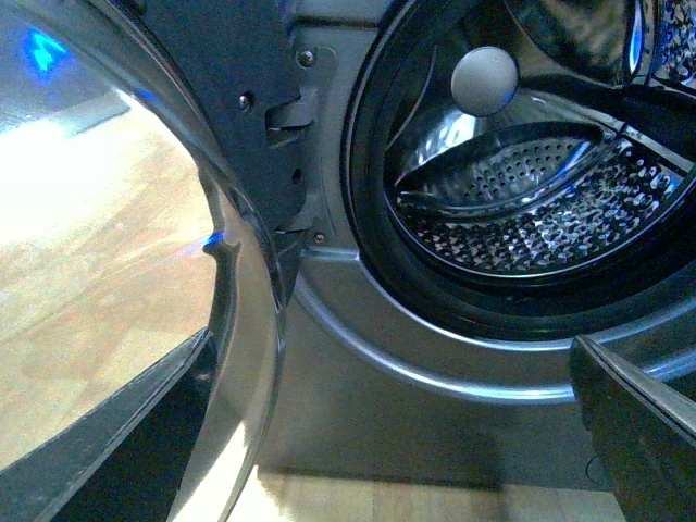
What is the depth value of the open door near (219, 65)? [mm] No need to be exact.
221 millimeters
300 millimeters — is the wood floor near (88, 250) closer than that to the camera? Answer yes or no.
Yes
Can you tell me which is farther away, pixel (368, 247) or pixel (224, 53)?
Pixel (368, 247)
Range to pixel (372, 324)? [mm] No need to be exact.
453 millimeters
Where along the depth axis is pixel (315, 71), counting from the camera? [mm] No need to be exact.
309 millimeters
How far would I have to move to get from the open door near (219, 65) to the wood floor near (88, 250) in a straight line? [mm] No need to be exact.
114 millimeters
is pixel (473, 336) behind pixel (507, 78) depth-wise
Answer yes or no.
No
